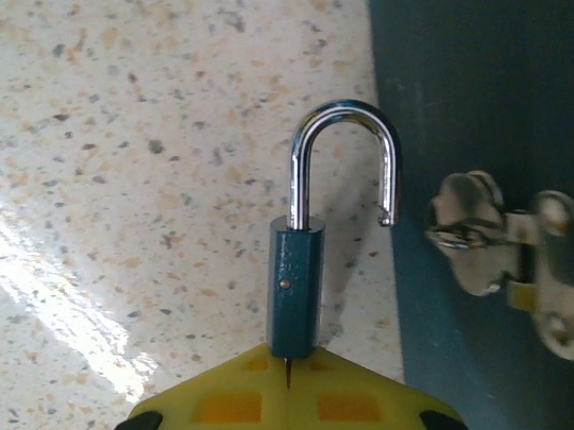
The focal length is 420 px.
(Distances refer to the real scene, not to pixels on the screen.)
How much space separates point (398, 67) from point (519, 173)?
46 millimetres

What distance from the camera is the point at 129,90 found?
0.101 metres

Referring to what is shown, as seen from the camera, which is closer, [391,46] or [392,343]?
[391,46]

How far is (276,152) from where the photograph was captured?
4.32 inches

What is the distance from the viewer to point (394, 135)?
0.247 ft

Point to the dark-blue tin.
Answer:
[494,58]

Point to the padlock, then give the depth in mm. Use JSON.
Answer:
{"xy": [297, 281], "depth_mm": 79}

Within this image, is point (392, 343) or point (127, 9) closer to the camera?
point (127, 9)

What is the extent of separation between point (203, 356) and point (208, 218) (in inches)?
1.55

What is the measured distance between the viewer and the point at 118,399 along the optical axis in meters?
0.114

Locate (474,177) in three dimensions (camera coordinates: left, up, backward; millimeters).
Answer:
(-32, 6, -70)

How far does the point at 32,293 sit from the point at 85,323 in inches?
0.60

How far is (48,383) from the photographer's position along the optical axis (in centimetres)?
11.0

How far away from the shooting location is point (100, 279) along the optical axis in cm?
10.8

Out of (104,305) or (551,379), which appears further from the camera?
(104,305)

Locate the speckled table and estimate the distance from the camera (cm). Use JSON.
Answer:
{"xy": [101, 112], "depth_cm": 10.0}

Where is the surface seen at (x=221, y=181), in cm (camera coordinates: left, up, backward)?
(1.7, 0.9, -10.9)

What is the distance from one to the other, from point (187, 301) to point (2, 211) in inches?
1.99

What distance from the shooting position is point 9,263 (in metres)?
0.103

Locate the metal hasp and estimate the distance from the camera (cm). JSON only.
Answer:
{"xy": [516, 255], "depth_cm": 6.3}

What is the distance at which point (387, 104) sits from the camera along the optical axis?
0.106 metres
